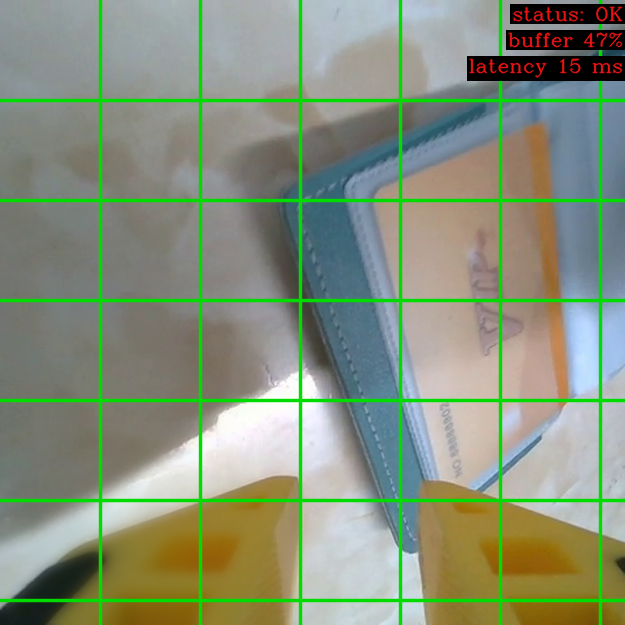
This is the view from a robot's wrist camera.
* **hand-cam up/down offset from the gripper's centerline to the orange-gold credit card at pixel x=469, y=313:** up 1.8cm
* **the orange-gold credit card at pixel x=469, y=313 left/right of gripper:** right
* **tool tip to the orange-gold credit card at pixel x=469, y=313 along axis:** 4.4cm
